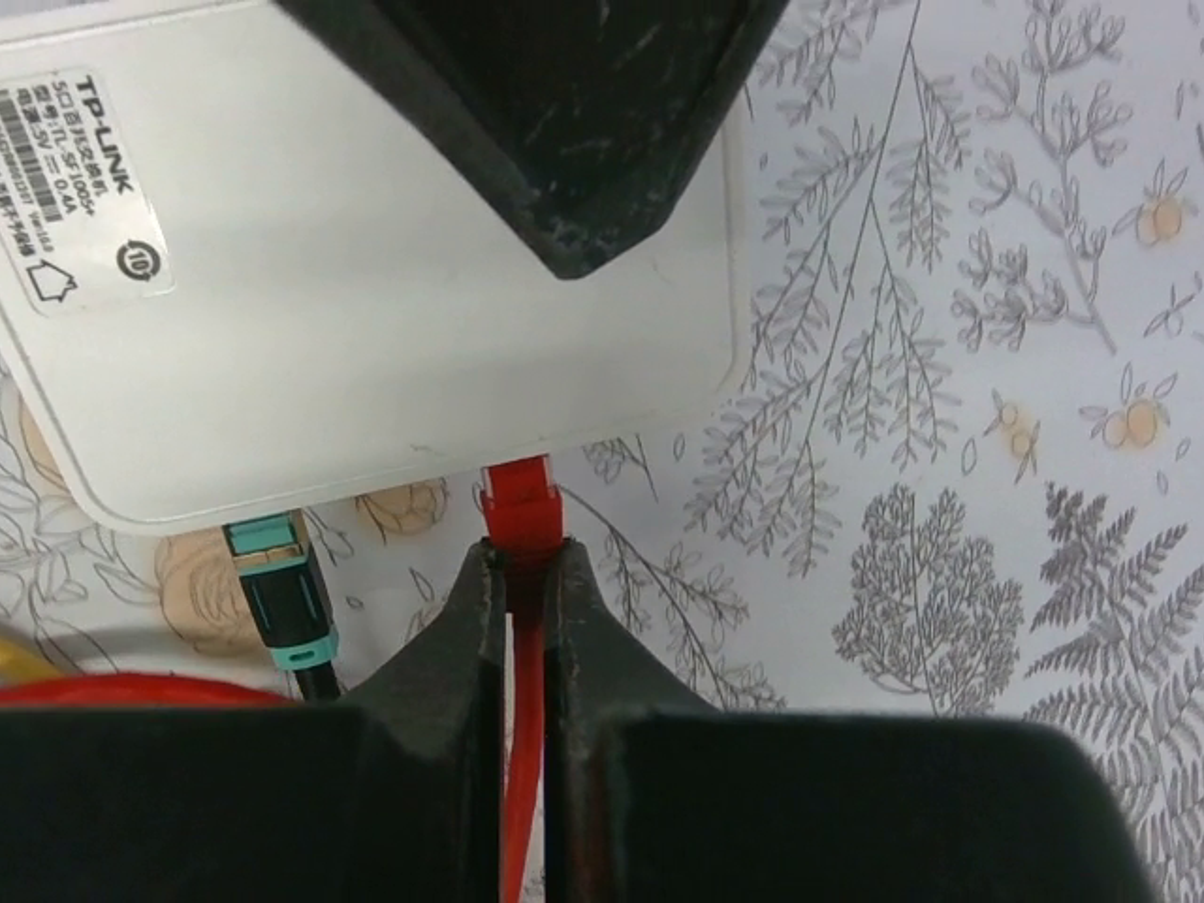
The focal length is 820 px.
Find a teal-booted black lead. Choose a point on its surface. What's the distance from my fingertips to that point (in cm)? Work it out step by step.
Where the fingertips would meet: at (526, 561), depth ≈ 14.9 cm
Teal-booted black lead: at (275, 563), depth ≈ 13.6 cm
Ahead = object depth - fingertip depth = 13.6 - 14.9 = -1.3 cm
Right of the fingertips ≈ -4.2 cm
Down from the fingertips ≈ -0.1 cm
Total distance = √(ahead² + right² + down²) = √((-1.3)² + (-4.2)² + (-0.1)²) = 4.4 cm
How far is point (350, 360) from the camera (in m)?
0.113
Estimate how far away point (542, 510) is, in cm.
13.8
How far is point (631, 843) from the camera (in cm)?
3.2
